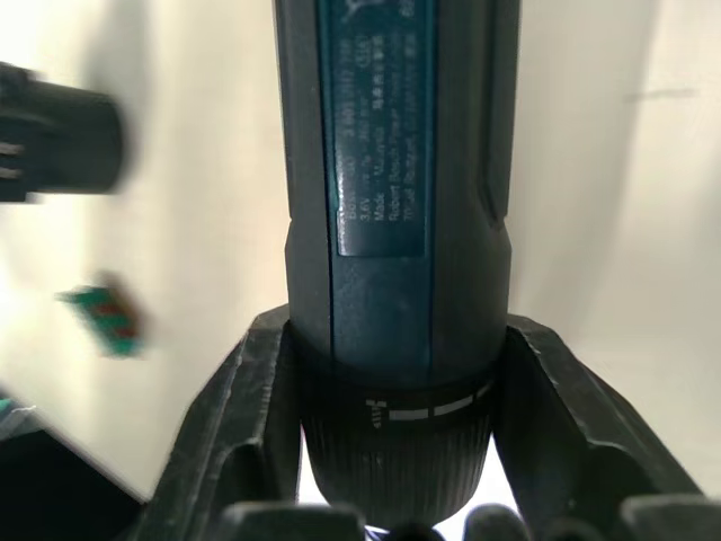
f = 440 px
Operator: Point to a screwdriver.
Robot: (x=390, y=202)
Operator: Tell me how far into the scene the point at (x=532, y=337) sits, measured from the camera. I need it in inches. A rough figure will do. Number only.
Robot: 3
